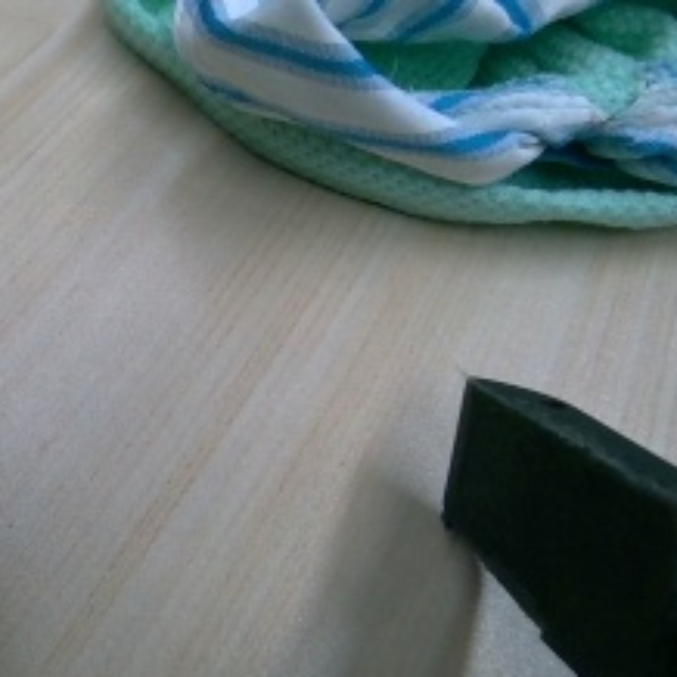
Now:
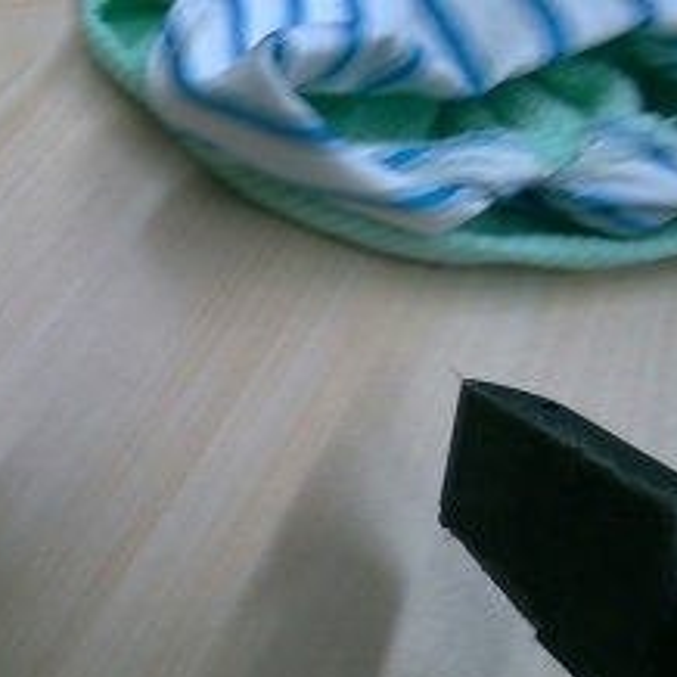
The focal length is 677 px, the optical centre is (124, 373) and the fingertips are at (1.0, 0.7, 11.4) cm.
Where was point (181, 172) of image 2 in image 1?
[206, 138]
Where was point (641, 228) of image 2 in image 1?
out of view
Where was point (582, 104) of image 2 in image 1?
[632, 51]
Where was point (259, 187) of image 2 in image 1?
[289, 146]
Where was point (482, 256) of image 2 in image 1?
[531, 210]
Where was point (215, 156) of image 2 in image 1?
[243, 113]
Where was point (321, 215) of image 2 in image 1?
[356, 172]
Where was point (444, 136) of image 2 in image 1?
[487, 85]
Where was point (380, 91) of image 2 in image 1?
[420, 37]
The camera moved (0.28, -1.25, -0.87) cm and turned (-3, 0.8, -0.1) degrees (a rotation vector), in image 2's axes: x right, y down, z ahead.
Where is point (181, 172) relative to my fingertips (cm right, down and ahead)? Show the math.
In image 1: (206, 138)
Lens distortion: small
Corrected for the turn = (206, 138) rotated by (3, -0.8, 0.1) degrees = (198, 98)
Disparity in y = 98 - 172 = -74 px
Pixels from centre = 98 - 373 = -275 px
Depth = (focal length * move down - pixels from centre * move ahead) / disparity = (677 * (-1.25) - (-275) * (-0.87)) / (-74) = (-846.25 - 239.25) / (-74) = -1085.5 / (-74) = 14.7 cm
Right of the camera = (x - centre x) * depth / focal length = (181 - 124) * 14.7 / 677 = 1.2 cm
Down from the camera = (y - centre y) * depth / focal length = (172 - 373) * 14.7 / 677 = -4.4 cm
Offset = (right, down, depth) - fingertips = (1.2, -4.4, 14.7) - (1.0, 0.7, 11.4) = (0.2, -5.1, 3.3) cm
Between the fingers? no
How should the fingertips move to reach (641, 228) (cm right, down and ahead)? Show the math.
In image 1: out of view, so can't triangulate
Depth ~ 12.4 cm
Right of the camera = (x - centre x) * depth / focal length = (641 - 124) * 12.4 / 677 = 9.5 cm
Down from the camera = (y - centre y) * depth / focal length = (228 - 373) * 12.4 / 677 = -2.7 cm
Offset = (right, down, depth) - fingertips = (9.5, -2.7, 12.4) - (1.0, 0.7, 11.4) = (8.5, -3.4, 1.0) cm
Between the fingers? no
